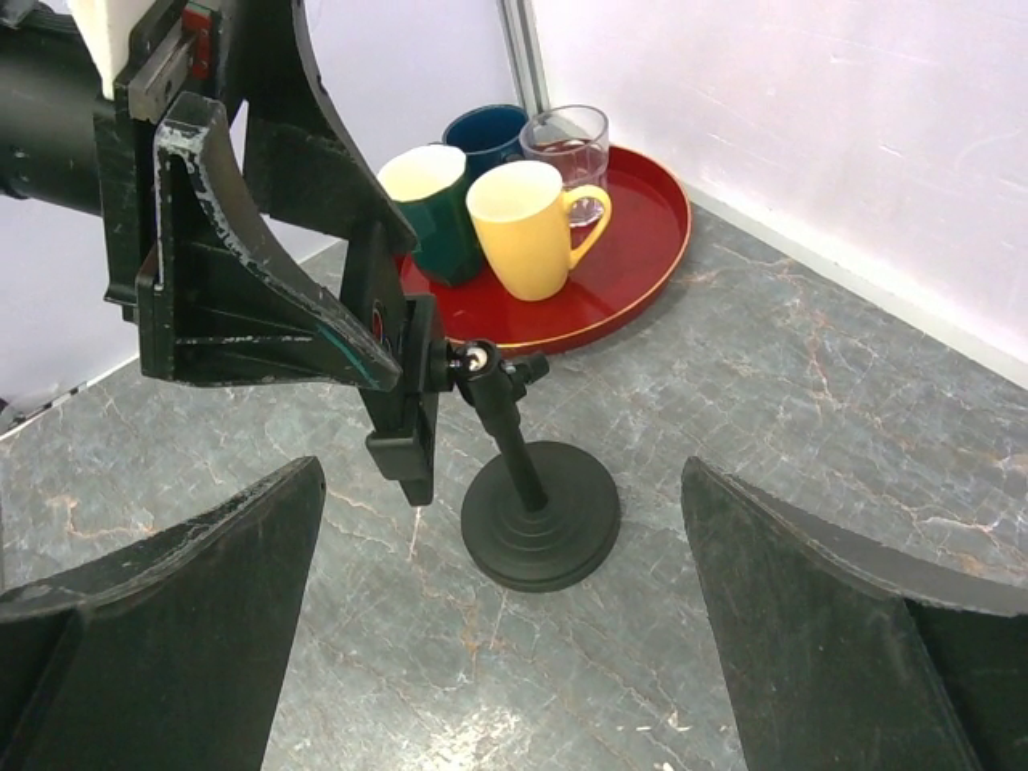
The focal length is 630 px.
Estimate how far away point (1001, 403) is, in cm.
42.4
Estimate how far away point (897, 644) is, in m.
0.068
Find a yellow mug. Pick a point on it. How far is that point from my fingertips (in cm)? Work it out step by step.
Where the fingertips would meet: at (503, 475), depth ≈ 14.9 cm
Yellow mug: at (519, 201), depth ≈ 51.3 cm
Forward = object depth - fingertip depth = 51.3 - 14.9 = 36.4 cm
Right of the fingertips ≈ 0.9 cm
Down from the fingertips ≈ -17.2 cm
Total distance = sqrt(forward^2 + right^2 + down^2) = sqrt(36.4^2 + 0.9^2 + (-17.2)^2) = 40.3 cm
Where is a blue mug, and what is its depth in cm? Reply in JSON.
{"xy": [484, 132], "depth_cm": 64.9}
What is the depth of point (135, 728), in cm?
7.5
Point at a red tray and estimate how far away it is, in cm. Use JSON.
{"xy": [619, 280], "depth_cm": 57.3}
